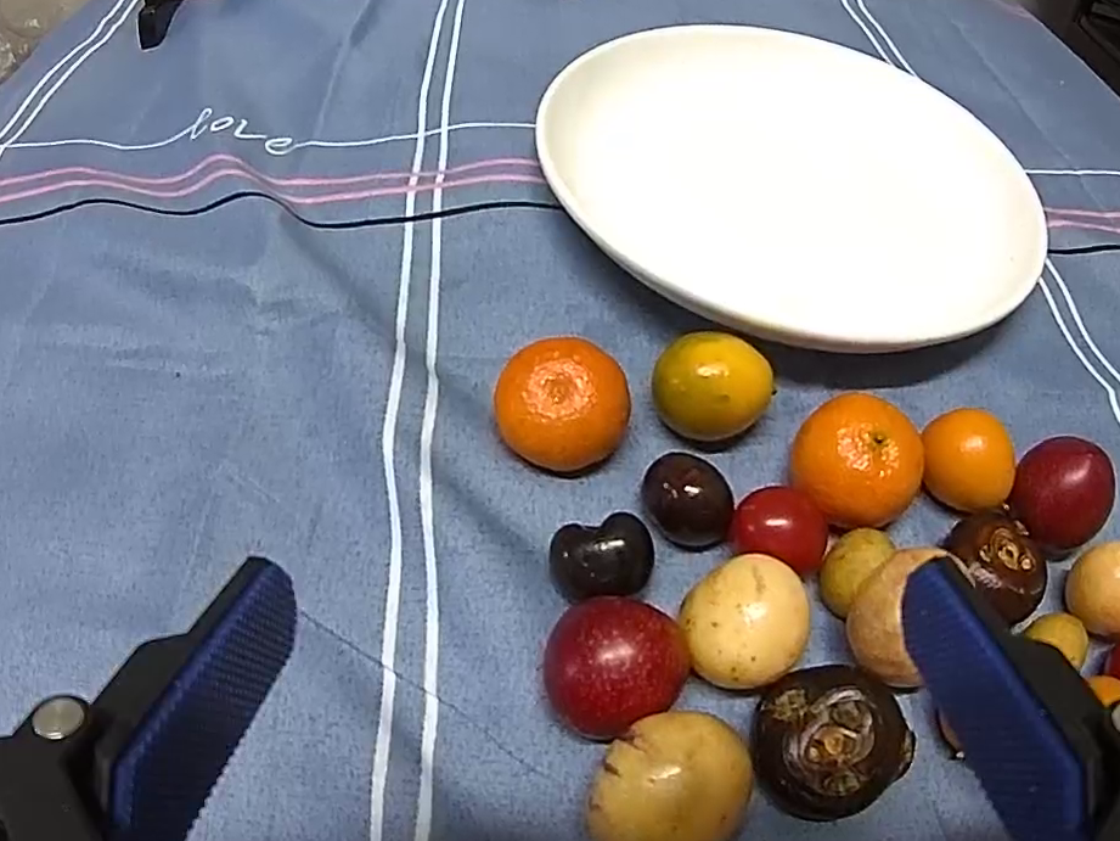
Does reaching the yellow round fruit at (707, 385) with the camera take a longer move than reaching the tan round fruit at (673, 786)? Yes
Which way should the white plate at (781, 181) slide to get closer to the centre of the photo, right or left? Left
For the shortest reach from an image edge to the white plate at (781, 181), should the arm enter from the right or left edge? Right
